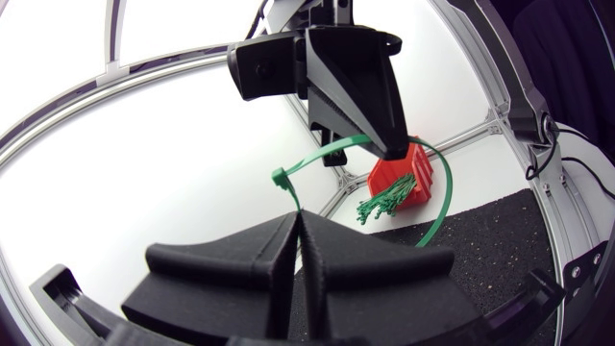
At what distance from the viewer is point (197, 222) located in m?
0.557

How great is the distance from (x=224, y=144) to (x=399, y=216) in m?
0.583

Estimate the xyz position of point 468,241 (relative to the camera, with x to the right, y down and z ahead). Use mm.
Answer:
(293, 147, 270)

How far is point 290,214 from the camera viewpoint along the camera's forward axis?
0.332 ft

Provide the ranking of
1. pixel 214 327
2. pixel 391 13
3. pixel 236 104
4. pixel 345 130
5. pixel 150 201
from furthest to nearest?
1. pixel 236 104
2. pixel 391 13
3. pixel 150 201
4. pixel 345 130
5. pixel 214 327

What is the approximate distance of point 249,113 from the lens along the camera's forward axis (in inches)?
32.05

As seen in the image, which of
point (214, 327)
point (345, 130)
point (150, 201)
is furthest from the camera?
point (150, 201)

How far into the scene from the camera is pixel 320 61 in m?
0.105

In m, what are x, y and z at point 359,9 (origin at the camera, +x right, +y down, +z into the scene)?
(0.220, -0.528, 0.628)

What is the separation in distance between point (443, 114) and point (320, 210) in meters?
0.592

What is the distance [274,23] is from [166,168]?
0.538 metres

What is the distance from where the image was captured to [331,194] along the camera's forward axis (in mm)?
928

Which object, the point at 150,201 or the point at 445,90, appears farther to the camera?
the point at 445,90

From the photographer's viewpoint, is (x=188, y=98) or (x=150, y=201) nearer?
(x=150, y=201)

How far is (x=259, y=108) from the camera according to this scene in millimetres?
858

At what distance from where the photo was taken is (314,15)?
0.117m

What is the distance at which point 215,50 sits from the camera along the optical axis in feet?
2.469

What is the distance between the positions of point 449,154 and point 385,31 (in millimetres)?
476

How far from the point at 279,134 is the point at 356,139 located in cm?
79.6

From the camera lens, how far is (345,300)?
33 mm

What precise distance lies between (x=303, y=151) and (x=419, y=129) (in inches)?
18.88

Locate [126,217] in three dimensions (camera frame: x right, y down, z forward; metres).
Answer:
(-0.455, 0.162, 0.427)

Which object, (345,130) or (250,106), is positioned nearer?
(345,130)
